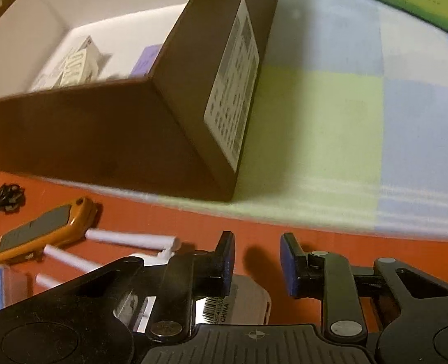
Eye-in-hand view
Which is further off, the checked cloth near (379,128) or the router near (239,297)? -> checked cloth
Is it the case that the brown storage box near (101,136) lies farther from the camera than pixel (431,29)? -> No
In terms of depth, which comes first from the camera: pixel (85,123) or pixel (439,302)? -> pixel (439,302)
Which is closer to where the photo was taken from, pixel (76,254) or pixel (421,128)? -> pixel (421,128)
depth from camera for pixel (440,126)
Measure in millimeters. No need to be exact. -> 180
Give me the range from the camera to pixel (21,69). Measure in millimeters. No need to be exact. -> 340
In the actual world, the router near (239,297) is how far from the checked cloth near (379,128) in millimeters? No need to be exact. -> 151
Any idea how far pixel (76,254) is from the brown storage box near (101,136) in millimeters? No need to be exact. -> 123
